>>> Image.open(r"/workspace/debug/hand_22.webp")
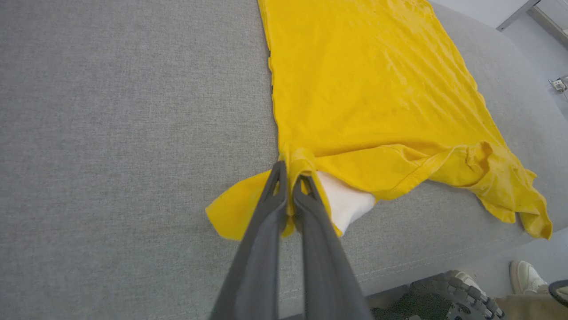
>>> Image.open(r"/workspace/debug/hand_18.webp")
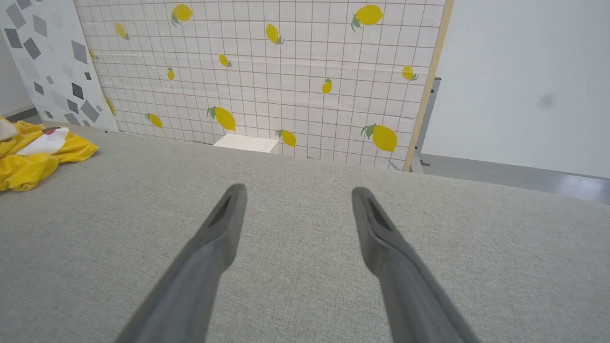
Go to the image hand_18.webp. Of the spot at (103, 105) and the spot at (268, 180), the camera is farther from the spot at (103, 105).
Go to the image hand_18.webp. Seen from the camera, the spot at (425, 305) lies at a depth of 2.5 in.
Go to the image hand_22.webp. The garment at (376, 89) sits 10.6 in from the camera.
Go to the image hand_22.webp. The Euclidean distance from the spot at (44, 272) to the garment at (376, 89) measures 13.5 in.
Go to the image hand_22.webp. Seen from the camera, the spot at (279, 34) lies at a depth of 9.8 in.
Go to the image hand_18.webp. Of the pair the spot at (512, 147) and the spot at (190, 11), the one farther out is the spot at (512, 147).
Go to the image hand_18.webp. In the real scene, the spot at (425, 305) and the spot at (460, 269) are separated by 9.1 in, point to point.
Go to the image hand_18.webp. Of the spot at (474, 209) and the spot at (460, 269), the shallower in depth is the spot at (460, 269).
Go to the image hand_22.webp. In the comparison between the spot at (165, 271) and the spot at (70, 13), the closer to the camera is the spot at (165, 271).
